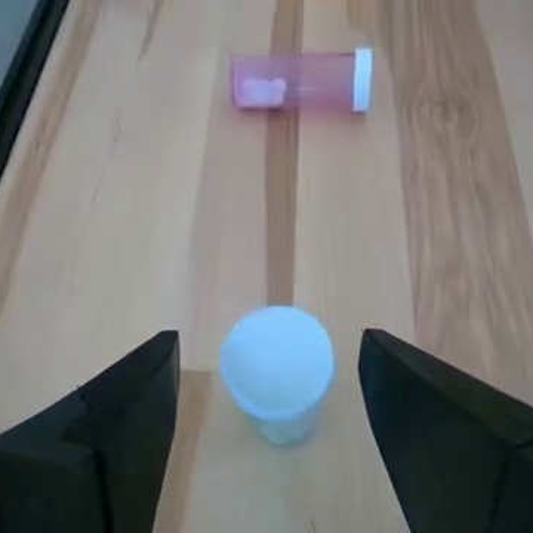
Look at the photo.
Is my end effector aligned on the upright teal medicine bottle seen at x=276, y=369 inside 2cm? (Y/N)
Y.
